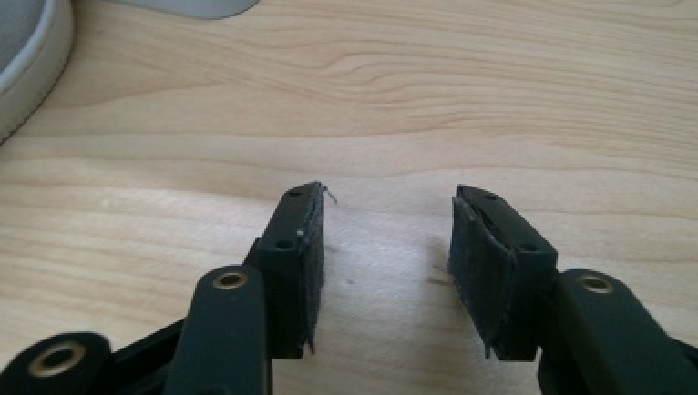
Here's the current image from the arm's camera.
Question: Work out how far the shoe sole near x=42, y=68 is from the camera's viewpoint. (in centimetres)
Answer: Close to 13.6 centimetres.

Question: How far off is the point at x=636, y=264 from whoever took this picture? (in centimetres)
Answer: Close to 11.0 centimetres.

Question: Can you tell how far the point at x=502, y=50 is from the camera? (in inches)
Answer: It's roughly 6.0 inches from the lens.

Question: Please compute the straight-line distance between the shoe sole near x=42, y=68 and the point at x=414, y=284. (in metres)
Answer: Close to 0.142 metres.

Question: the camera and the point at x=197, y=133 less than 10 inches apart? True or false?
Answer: true

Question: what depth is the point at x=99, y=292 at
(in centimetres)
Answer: It's 10.4 centimetres away.

